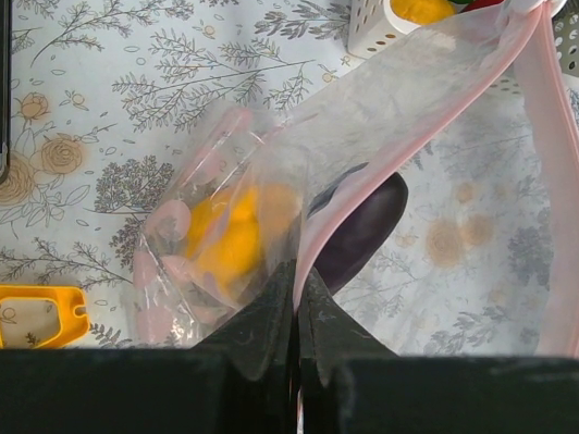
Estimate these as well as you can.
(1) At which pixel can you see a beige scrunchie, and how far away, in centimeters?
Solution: No beige scrunchie visible
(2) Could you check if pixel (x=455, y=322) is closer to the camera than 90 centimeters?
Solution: Yes
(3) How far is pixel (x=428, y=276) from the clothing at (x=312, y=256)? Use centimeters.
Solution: Can't see any clothing
